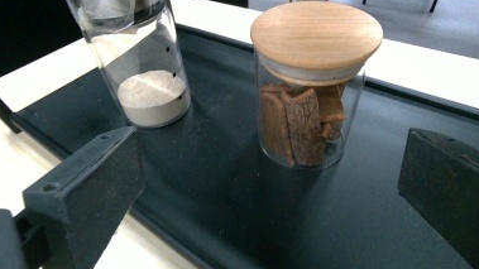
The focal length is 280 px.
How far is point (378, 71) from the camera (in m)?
0.281
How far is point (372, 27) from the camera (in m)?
0.140
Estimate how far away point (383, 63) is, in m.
0.290
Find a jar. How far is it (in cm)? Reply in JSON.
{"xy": [317, 38], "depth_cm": 13.6}
